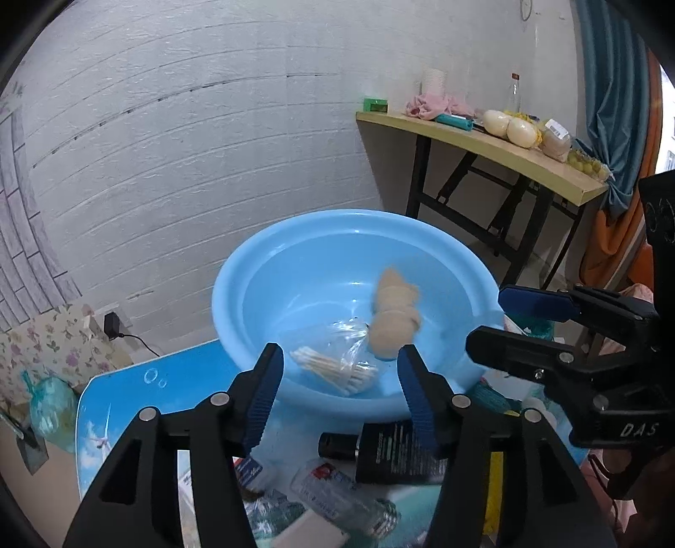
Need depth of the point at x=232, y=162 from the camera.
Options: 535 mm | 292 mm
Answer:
535 mm
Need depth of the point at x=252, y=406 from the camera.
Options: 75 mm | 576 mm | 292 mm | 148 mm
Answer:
75 mm
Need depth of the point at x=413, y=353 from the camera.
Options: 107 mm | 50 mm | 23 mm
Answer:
107 mm
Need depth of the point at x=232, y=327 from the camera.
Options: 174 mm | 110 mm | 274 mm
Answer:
174 mm
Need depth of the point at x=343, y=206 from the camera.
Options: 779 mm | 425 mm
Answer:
779 mm
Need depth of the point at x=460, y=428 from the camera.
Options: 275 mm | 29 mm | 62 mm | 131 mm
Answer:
62 mm
